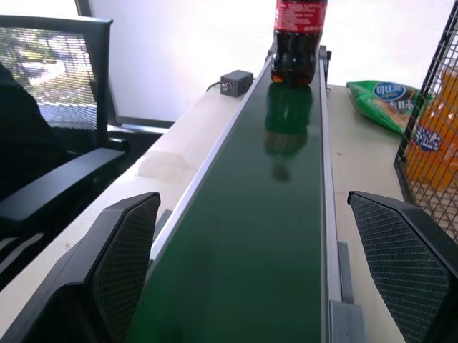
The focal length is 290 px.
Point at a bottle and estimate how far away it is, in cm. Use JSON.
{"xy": [297, 43], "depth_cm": 33.5}
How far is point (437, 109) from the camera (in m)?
0.273
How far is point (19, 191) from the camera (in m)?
0.439
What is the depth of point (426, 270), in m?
0.063
